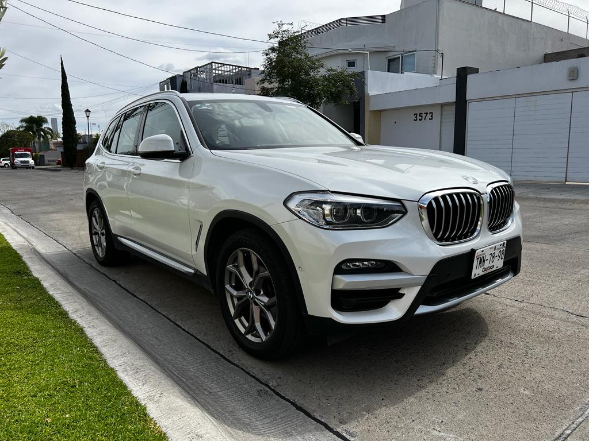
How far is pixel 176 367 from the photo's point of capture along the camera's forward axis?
303 centimetres

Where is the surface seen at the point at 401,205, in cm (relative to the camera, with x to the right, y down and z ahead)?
(58, -8, 254)

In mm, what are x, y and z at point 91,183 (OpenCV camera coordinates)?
(-2385, -435, 5547)

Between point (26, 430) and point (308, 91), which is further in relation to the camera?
point (308, 91)

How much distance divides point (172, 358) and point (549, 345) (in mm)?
2514

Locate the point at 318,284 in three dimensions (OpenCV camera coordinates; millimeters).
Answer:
(128, 336, 2475)

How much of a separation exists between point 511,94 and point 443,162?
52.0 feet

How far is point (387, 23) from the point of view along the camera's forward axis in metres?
30.0

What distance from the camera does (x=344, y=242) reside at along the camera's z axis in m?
2.41

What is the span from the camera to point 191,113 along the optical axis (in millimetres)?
3803

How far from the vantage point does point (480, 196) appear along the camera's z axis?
289 cm

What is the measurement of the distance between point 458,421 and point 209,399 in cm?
132

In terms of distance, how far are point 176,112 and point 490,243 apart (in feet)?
8.63

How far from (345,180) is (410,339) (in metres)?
1.36

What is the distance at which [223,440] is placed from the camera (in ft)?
7.16

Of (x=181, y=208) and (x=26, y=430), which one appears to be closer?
(x=26, y=430)

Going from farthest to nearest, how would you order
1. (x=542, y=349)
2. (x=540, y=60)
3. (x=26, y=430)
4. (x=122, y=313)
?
(x=540, y=60), (x=122, y=313), (x=542, y=349), (x=26, y=430)

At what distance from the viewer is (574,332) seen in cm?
334

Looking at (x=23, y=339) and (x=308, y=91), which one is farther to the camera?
(x=308, y=91)

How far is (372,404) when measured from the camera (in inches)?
99.8

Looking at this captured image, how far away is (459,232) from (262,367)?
1462mm

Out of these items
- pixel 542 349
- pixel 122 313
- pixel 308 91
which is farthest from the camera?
pixel 308 91

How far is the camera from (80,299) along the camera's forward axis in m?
4.08
